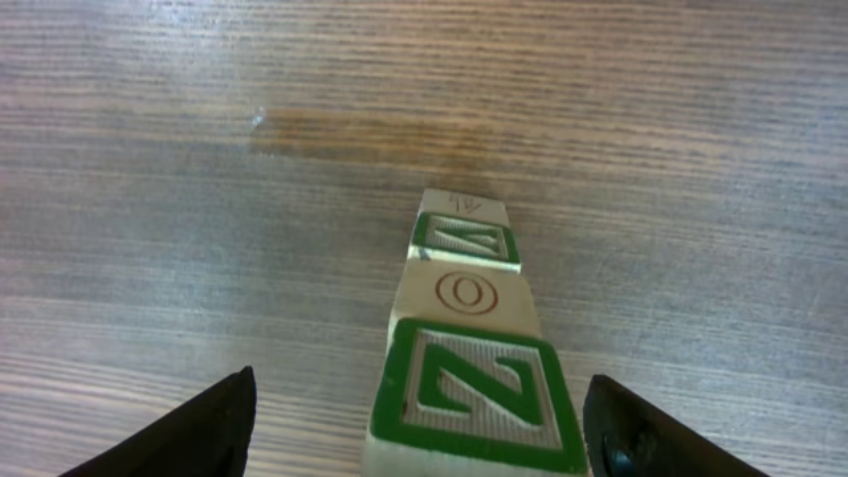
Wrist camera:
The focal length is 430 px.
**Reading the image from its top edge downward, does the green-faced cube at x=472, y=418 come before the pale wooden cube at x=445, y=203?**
no

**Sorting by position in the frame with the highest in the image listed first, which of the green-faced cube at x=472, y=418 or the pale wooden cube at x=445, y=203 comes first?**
the pale wooden cube

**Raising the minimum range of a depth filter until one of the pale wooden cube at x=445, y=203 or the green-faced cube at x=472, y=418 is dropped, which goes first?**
the green-faced cube

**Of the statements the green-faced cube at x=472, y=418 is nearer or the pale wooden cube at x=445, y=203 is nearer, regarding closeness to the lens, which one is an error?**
the pale wooden cube is nearer

